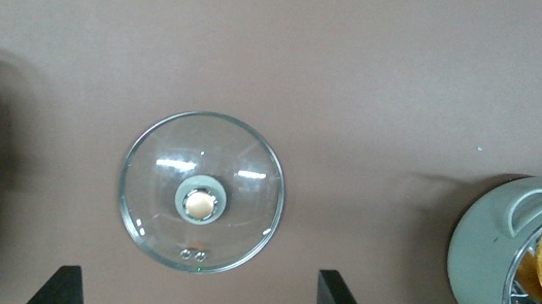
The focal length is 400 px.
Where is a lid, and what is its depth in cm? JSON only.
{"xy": [203, 182], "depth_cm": 57.1}
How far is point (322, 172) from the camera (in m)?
0.587
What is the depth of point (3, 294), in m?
0.591
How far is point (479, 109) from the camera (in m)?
0.585
